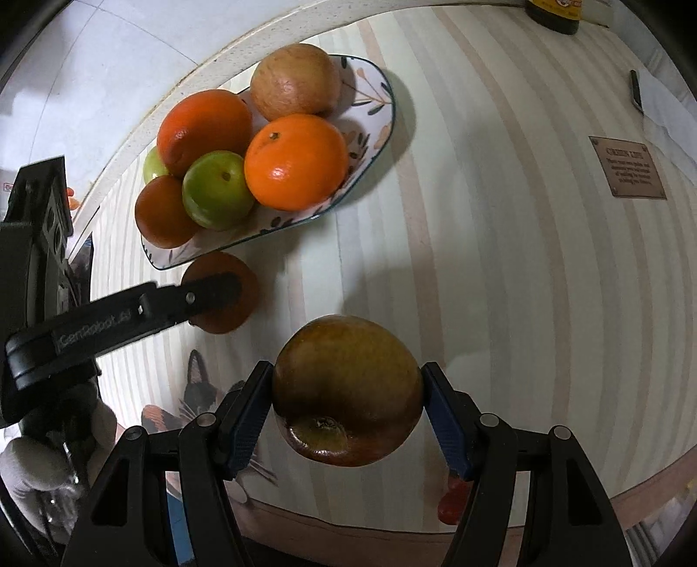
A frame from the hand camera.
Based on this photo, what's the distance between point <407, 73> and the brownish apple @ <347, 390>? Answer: 22.0 centimeters
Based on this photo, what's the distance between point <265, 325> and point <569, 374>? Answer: 20.2 centimeters
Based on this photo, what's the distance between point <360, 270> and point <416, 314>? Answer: 4.2 centimeters
